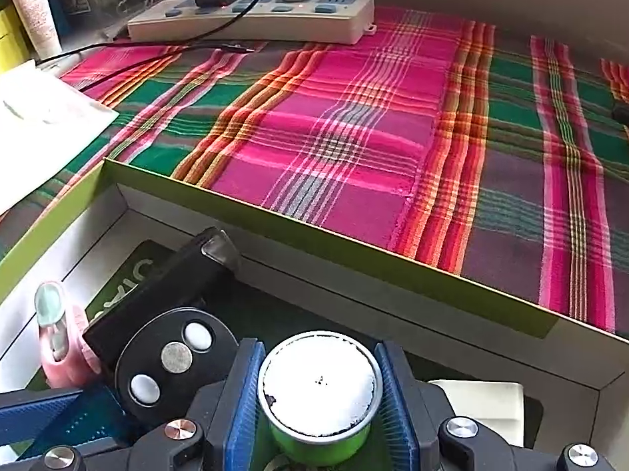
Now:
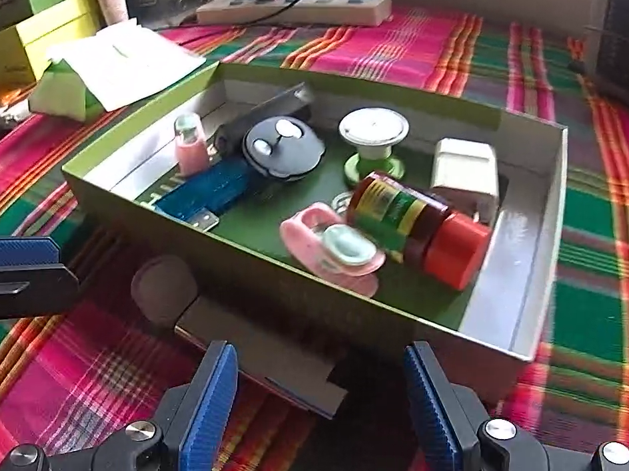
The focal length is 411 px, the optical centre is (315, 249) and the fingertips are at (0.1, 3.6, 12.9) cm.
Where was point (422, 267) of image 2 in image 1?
out of view
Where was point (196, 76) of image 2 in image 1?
[78, 185]
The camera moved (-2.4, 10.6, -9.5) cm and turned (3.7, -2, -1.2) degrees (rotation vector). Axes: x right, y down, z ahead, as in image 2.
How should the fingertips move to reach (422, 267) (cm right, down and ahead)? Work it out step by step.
Match in image 1: out of view, so can't triangulate
Depth ≈ 15.9 cm
Right of the camera ≈ 4.3 cm
Down from the camera ≈ 0.7 cm
Offset = (right, down, depth) − fingertips = (4.3, 0.7, 15.9) − (0.1, 3.6, 12.9) = (4.2, -2.9, 3.0) cm
Would the fingertips close on that exact spot? no
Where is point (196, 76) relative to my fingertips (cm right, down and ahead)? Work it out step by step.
Match in image 1: (78, 185)
Lens distortion: too large to triangulate
Depth ≈ 26.7 cm
Right of the camera ≈ -8.5 cm
Down from the camera ≈ -12.4 cm
Offset = (right, down, depth) − fingertips = (-8.5, -12.4, 26.7) − (0.1, 3.6, 12.9) = (-8.6, -16.0, 13.8) cm
Would the fingertips close on that exact spot? no
